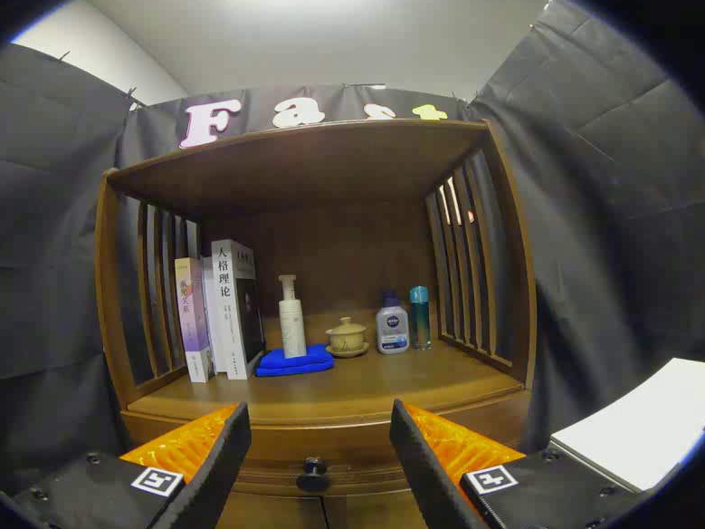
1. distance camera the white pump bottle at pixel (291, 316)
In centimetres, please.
Approximately 52.8 centimetres.
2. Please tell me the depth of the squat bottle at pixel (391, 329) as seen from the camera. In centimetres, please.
55.0 centimetres from the camera.
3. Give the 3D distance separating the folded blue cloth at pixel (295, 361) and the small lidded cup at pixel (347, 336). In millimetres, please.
About 117 millimetres apart.
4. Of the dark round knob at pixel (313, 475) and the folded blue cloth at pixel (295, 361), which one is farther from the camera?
That's the folded blue cloth.
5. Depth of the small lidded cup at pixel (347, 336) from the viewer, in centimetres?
Roughly 53.9 centimetres.
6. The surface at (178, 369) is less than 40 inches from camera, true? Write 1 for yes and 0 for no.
1
